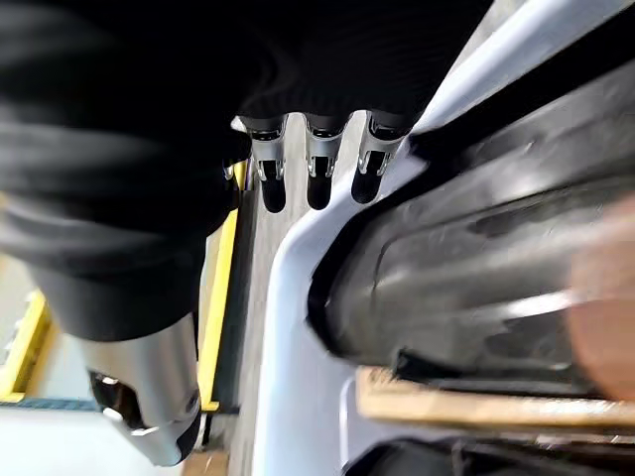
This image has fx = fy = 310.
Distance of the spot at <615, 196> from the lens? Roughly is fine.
14 cm.

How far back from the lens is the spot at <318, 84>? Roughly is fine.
7 cm.

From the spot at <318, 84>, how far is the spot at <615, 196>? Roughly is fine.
16 cm.

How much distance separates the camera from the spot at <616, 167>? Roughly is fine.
15 cm.

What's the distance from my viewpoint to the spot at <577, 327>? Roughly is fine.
14 cm.

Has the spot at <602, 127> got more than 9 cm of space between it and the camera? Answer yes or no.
Yes.

